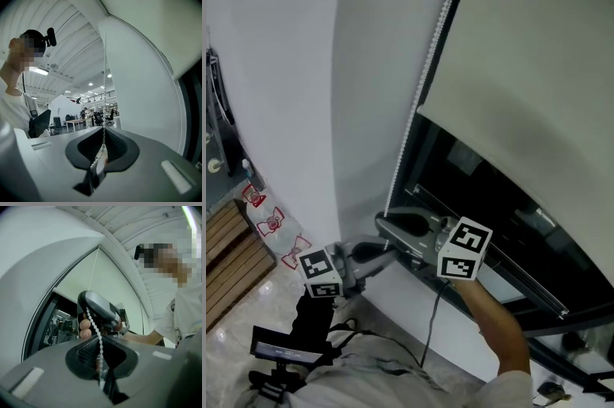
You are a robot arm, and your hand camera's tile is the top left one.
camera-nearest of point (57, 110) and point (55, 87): point (55, 87)
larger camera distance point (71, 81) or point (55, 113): point (55, 113)
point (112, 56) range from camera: 0.2 m
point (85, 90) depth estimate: 4.6 m
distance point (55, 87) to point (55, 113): 2.3 m
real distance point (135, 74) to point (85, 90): 4.7 m
